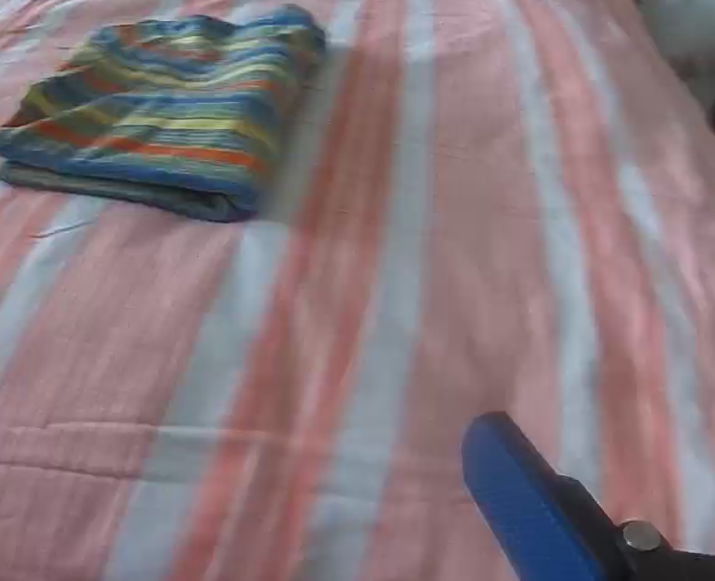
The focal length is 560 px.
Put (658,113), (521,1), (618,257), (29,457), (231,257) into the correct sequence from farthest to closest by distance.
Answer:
(521,1), (658,113), (618,257), (231,257), (29,457)

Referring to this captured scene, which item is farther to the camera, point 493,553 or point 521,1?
point 521,1

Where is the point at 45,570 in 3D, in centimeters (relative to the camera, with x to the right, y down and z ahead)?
(-12.5, 12.5, 19.0)

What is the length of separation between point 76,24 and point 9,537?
0.494m

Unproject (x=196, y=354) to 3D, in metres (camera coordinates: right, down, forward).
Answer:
(-0.077, 0.032, 0.263)

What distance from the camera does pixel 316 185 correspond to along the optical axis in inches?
14.11

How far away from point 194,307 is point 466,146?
24.8cm

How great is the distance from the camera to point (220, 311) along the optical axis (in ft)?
0.917

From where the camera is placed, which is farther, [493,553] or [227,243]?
[227,243]

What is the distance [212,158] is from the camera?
318 millimetres

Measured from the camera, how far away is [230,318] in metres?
0.278

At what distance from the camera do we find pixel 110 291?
274mm

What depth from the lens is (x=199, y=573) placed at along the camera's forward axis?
0.674ft

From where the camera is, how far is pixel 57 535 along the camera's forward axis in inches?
7.85

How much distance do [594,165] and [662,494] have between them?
0.878ft

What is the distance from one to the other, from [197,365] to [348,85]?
292 millimetres

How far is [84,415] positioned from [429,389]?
0.549ft

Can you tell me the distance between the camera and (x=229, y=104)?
1.139 feet

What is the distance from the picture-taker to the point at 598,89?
50.0 centimetres

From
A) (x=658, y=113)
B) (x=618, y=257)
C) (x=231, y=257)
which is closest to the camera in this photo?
(x=231, y=257)

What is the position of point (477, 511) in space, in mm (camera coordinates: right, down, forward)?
(60, 102, 244)

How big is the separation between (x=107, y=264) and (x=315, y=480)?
16.1cm

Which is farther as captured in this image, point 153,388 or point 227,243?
point 227,243
